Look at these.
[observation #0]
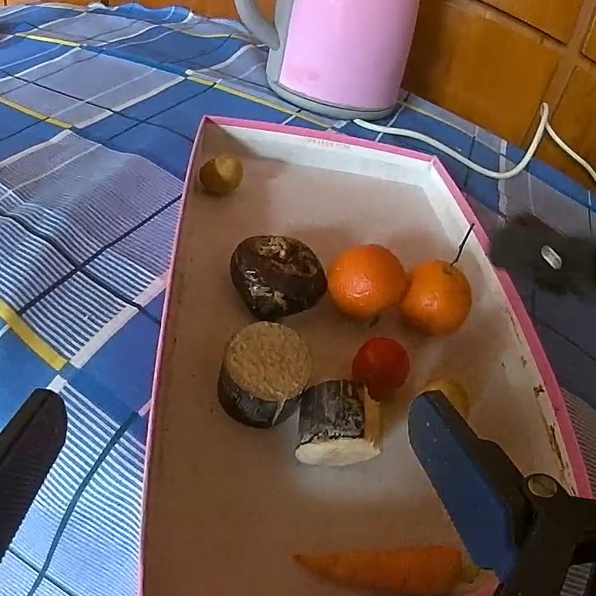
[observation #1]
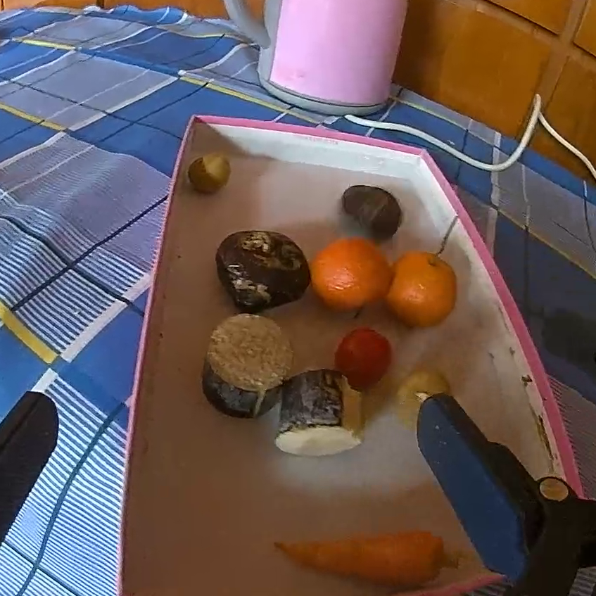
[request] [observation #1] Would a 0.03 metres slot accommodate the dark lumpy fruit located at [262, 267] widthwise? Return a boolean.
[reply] False
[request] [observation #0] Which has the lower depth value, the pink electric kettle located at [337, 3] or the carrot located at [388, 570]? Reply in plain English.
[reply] It's the carrot.
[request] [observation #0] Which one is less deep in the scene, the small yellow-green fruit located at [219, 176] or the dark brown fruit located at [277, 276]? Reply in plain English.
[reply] The dark brown fruit, I think.
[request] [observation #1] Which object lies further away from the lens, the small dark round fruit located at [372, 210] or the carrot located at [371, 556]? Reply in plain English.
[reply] The small dark round fruit, by depth.
